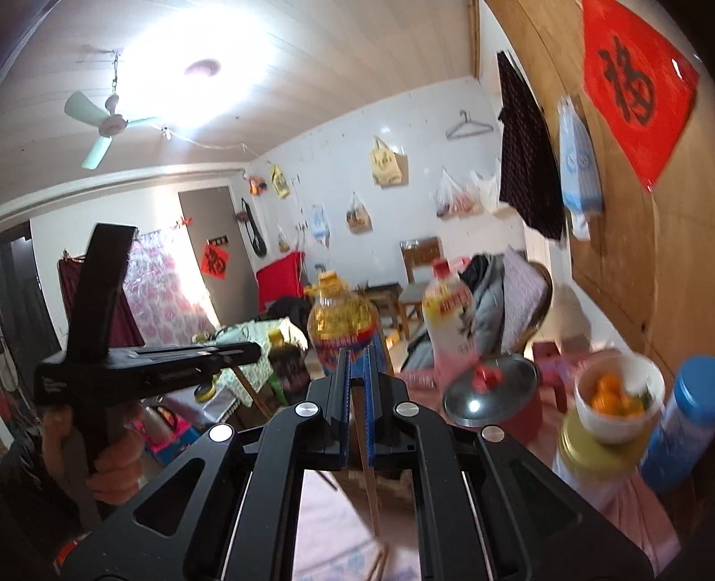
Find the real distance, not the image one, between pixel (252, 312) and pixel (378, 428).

3.27m

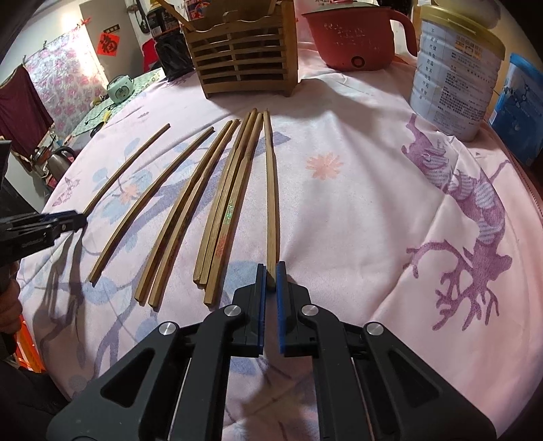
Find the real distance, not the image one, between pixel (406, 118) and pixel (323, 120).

0.12m

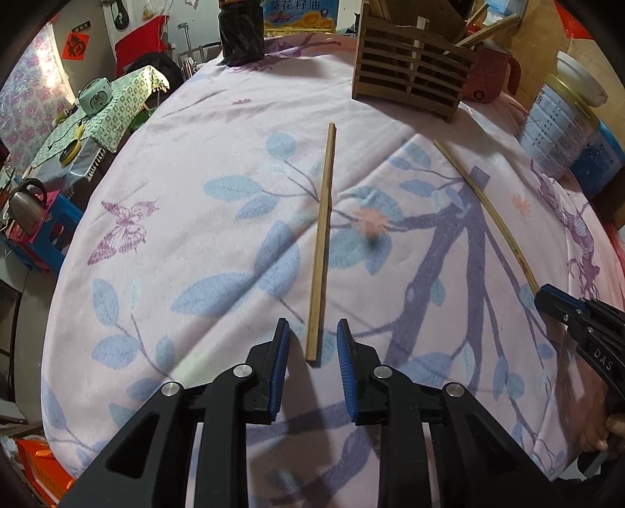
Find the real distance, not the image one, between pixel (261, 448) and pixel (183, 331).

0.08m

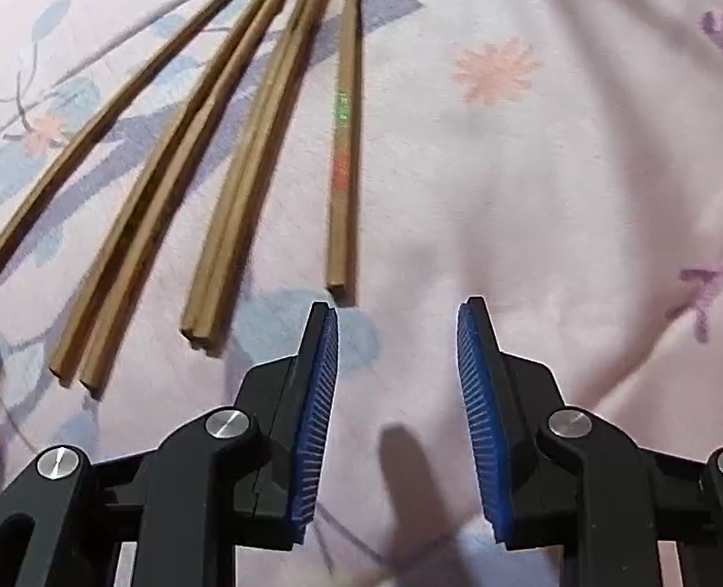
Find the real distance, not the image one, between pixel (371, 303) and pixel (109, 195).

0.11m

